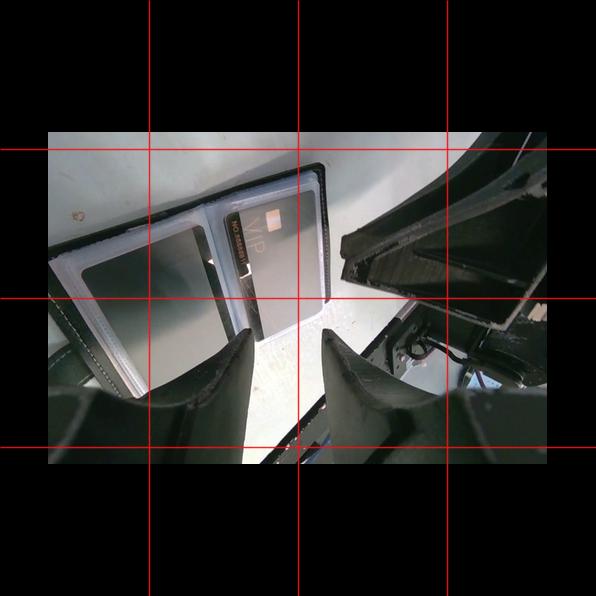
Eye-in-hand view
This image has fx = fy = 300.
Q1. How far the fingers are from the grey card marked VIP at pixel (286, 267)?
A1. Approximately 4.8 cm.

